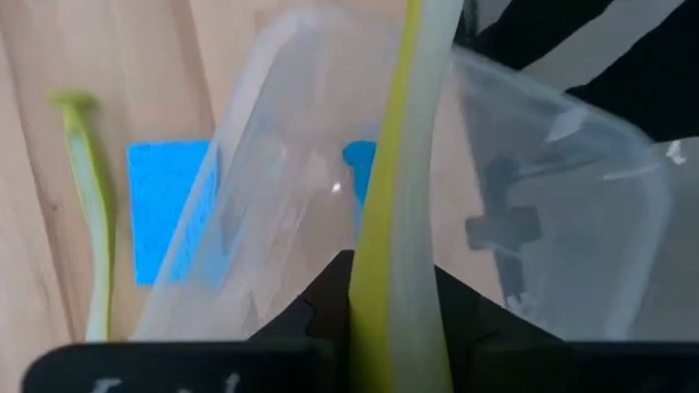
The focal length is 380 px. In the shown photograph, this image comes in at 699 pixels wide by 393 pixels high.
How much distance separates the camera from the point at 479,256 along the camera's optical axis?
1.020 feet

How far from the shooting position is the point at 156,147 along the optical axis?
27.4 centimetres

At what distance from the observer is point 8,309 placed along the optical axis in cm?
27.2

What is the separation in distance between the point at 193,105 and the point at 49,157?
114mm

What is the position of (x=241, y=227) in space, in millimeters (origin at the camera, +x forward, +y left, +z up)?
(289, 83, -24)

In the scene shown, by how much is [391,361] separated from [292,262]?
0.23 metres

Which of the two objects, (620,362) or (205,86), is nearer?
(620,362)

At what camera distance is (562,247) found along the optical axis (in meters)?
0.30

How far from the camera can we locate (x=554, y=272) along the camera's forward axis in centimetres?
29.9

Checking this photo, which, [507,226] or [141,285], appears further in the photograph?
[507,226]

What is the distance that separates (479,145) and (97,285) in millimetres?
321

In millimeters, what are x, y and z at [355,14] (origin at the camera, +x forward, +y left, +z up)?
(308, -5, 148)

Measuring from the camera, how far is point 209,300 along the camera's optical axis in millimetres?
284

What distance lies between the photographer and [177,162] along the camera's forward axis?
0.28 m

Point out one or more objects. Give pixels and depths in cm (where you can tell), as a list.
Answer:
- yellow-green handle (392, 224)
- bin wall (553, 166): 30.8 cm

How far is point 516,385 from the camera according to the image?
0.05m

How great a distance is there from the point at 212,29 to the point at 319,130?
0.12m
